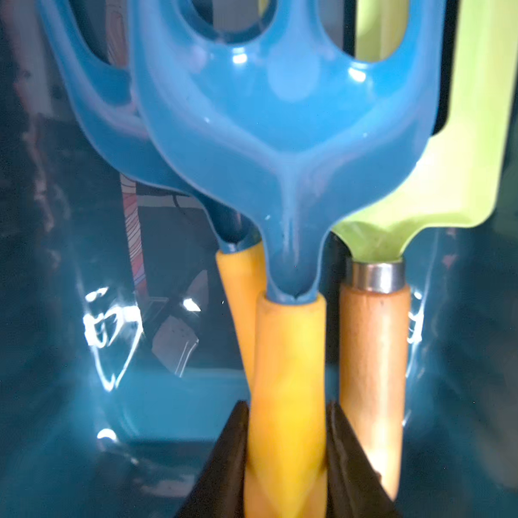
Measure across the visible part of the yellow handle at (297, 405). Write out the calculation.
Physical size ≈ 1.9 cm
Opposite edges: (251, 405), (324, 405)
Apparent size = 324 − 251 = 73 px
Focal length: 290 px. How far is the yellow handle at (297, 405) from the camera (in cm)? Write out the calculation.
Distance from the camera = focal length × physical size / apparent size = 290 × 1.9 / 73 = 7.5 cm
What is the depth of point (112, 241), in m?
0.102
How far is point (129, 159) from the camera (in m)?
0.082
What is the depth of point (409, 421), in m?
0.123
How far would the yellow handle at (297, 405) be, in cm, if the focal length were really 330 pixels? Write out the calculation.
Distance from the camera = focal length × physical size / apparent size = 330 × 1.9 / 73 = 8.6 cm
